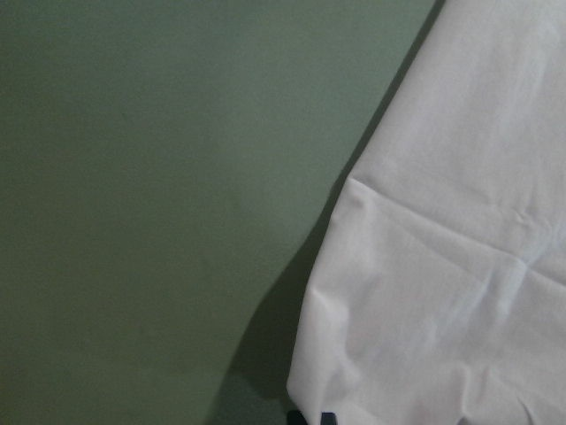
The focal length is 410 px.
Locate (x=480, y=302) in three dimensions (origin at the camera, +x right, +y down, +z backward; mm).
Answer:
(92, 41, -191)

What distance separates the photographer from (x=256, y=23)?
7.68 inches

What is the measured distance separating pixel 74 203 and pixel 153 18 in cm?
9.2

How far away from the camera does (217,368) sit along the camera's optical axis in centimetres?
18.0

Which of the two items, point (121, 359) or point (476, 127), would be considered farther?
point (476, 127)

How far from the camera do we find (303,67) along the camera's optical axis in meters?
0.195

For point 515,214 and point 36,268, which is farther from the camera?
point 515,214

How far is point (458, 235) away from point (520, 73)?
9.0 centimetres

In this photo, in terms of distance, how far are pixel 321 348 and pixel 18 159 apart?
15.4 centimetres

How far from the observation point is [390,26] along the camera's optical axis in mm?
202

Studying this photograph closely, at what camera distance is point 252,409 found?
17.9 cm

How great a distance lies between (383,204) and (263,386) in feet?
0.321

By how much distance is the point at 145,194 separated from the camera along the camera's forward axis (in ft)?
0.600

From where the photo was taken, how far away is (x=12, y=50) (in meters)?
0.183

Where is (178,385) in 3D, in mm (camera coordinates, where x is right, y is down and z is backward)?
(-45, 74, -177)

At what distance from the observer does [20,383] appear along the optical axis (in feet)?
0.562

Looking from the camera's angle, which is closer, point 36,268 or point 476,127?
point 36,268

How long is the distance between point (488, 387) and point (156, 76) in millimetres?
208

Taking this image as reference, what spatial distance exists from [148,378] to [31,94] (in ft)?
0.443

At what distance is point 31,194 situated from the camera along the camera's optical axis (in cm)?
17.8

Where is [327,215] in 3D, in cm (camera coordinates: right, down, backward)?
(2.0, 0.0, -19.0)
